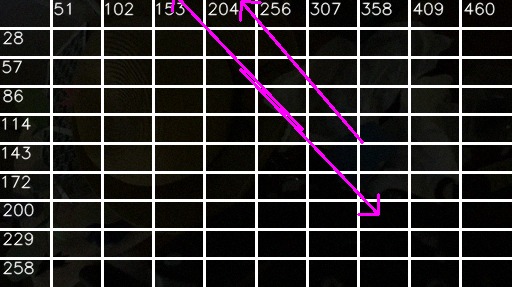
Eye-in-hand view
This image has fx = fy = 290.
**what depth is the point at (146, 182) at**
298 mm

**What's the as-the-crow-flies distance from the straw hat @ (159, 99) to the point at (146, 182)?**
96 mm

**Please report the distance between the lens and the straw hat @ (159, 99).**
250 mm

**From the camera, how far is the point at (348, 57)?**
275 mm

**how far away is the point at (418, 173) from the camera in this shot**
218 mm

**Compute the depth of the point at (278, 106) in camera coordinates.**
270 mm

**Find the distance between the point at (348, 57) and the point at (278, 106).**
81 mm

